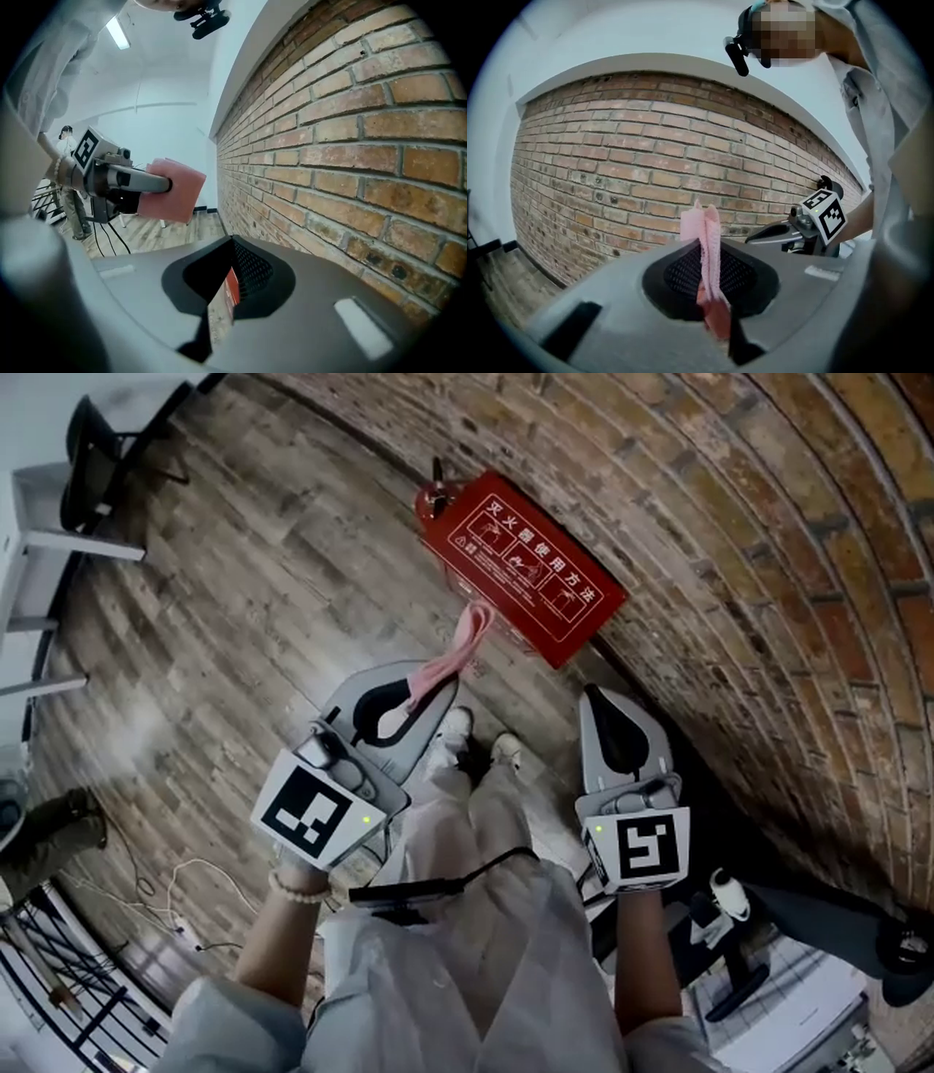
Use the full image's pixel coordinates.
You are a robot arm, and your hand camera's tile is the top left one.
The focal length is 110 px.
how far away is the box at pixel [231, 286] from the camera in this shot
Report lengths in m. Approximately 0.355 m.
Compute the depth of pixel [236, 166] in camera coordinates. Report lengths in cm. Close to 88.5 cm.
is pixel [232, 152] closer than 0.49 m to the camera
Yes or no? no
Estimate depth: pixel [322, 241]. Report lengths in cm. Somewhere near 21.7 cm.
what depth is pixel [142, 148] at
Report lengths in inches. The camera is 66.6 in from pixel [142, 148].
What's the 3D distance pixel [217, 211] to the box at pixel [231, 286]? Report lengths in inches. Close to 70.4 in.
